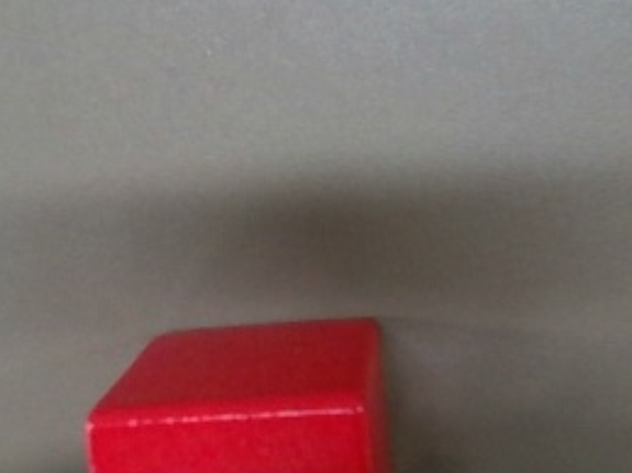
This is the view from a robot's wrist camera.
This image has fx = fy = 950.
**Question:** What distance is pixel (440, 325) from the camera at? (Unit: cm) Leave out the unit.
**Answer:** 20.1

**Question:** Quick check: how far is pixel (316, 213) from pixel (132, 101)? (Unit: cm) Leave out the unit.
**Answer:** 4.5

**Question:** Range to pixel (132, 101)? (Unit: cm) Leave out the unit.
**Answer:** 19.9

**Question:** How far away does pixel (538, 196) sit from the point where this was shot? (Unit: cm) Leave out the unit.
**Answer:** 19.4

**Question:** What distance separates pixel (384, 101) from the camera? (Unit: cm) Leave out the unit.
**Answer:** 19.4

